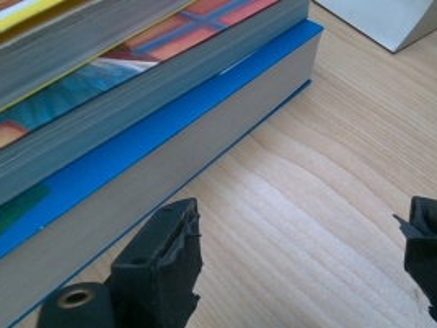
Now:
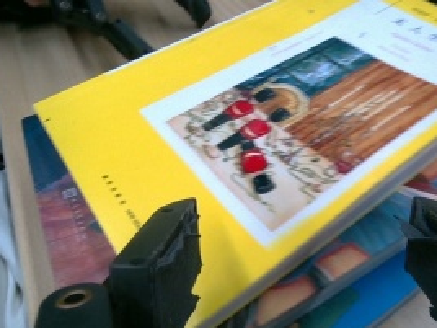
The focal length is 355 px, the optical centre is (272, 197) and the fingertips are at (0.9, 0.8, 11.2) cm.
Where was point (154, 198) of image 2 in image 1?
out of view
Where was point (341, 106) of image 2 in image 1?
out of view
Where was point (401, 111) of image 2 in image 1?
out of view
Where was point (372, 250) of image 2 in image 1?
[33, 124]
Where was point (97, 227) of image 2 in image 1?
out of view
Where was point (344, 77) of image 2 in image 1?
out of view
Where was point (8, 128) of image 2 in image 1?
out of view
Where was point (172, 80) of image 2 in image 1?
out of view
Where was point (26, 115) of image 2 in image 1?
out of view
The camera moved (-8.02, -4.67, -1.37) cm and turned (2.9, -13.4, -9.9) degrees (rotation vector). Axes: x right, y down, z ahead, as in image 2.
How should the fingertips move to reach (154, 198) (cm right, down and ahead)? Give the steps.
Match in image 1: out of view, so can't triangulate
Depth by eye ≈ 12.9 cm
Right of the camera = (x - centre x) * depth / focal length = (154 - 272) * 12.9 / 355 = -4.3 cm
Down from the camera = (y - centre y) * depth / focal length = (198 - 197) * 12.9 / 355 = 0.0 cm
From the fingertips = (right, down, depth) - fingertips = (-4.3, 0.0, 12.9) - (0.9, 0.8, 11.2) = (-5.2, -0.8, 1.7) cm
Would the fingertips close on that exact spot? no
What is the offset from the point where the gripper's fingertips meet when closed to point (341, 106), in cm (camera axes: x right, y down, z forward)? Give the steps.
Match in image 1: out of view, so can't triangulate
Depth by eye ≈ 16.2 cm
Right of the camera = (x - centre x) * depth / focal length = (341 - 272) * 16.2 / 355 = 3.1 cm
Down from the camera = (y - centre y) * depth / focal length = (106 - 197) * 16.2 / 355 = -4.2 cm
From the fingertips = (right, down, depth) - fingertips = (3.1, -4.2, 16.2) - (0.9, 0.8, 11.2) = (2.2, -5.0, 5.0) cm
Would the fingertips close on that exact spot? no
